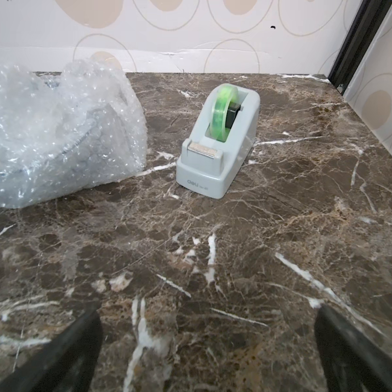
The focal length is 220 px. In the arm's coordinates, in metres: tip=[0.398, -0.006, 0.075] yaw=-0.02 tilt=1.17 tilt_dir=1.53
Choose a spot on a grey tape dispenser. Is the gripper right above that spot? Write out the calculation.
Grey tape dispenser: pixel (218, 142)
Spot straight below the gripper: (204, 345)
Gap right in the image ≈ 0.009 m
Gap up in the image ≈ 0.150 m
Image right, in the arm's axes = (cos(yaw), sin(yaw)) = (cos(-0.02), sin(-0.02)) = (1.000, -0.020)
Image up, in the arm's axes = (-sin(yaw), cos(yaw)) = (0.020, 1.000)
Move = gap right × image right + gap up × image up = 0.009 × (1.000, -0.020) + 0.150 × (0.020, 1.000) = (0.012, 0.150) m
Goal = tip + move = (0.398, -0.006) + (0.012, 0.150) = (0.410, 0.144) m
Distance to move = √(0.012² + 0.150²) = 0.150 m
Lined up (within 0.02 m)? 0.150 ≥ 0.02, so no
